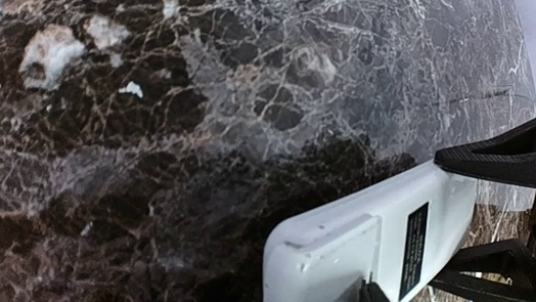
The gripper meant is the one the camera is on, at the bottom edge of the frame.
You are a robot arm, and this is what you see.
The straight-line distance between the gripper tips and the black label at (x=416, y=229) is 4.7 centimeters.
